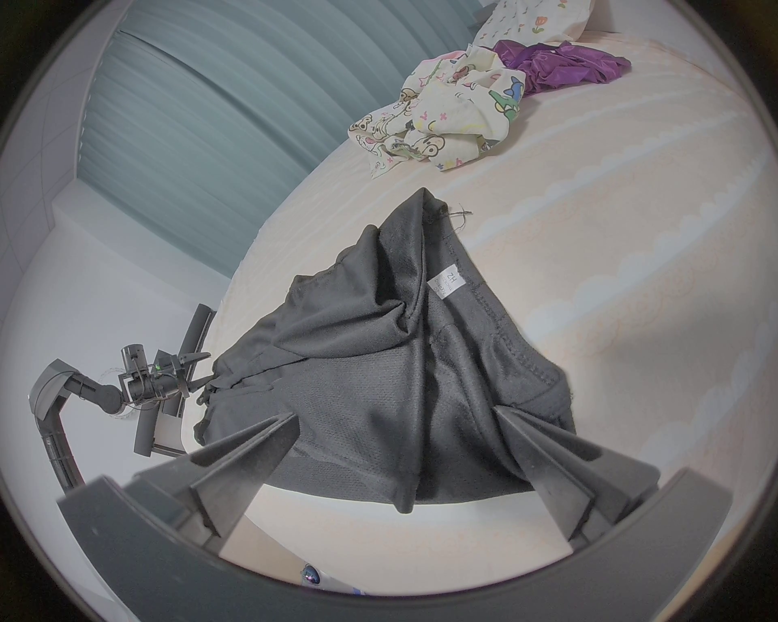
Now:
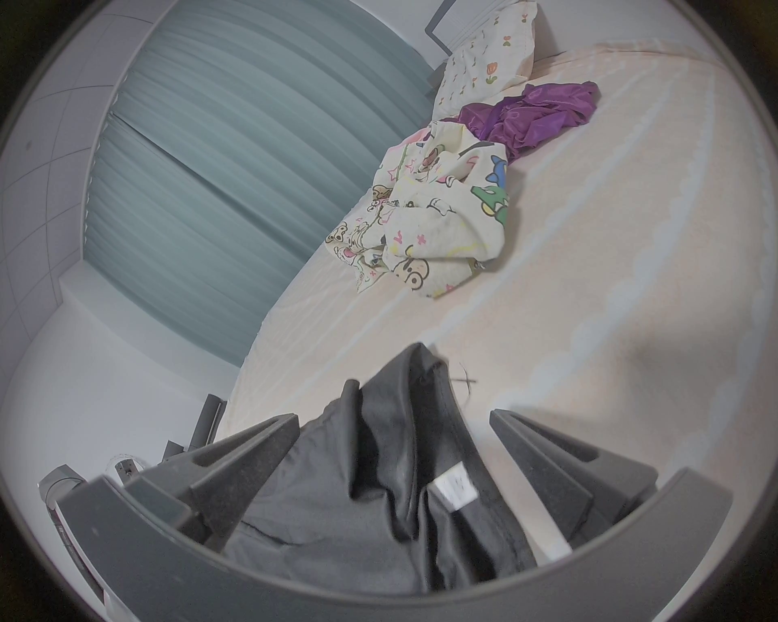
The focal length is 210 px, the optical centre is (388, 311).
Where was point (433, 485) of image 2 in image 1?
[430, 281]
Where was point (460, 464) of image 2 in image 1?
[452, 265]
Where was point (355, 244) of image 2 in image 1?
[379, 131]
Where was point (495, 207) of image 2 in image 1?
[505, 107]
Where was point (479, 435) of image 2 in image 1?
[470, 246]
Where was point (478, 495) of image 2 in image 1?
[465, 283]
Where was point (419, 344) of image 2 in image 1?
[427, 189]
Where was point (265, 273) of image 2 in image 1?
[266, 181]
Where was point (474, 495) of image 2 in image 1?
[462, 283]
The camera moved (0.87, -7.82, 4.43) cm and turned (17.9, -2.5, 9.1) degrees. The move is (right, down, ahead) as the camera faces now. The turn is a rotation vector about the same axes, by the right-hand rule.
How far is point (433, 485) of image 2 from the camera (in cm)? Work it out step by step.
Match in image 1: (430, 281)
Lens distortion: too large to triangulate
Depth ≈ 9.8 cm
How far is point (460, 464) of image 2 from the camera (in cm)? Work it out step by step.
Match in image 1: (452, 265)
Lens distortion: too large to triangulate
Depth ≈ 9.7 cm
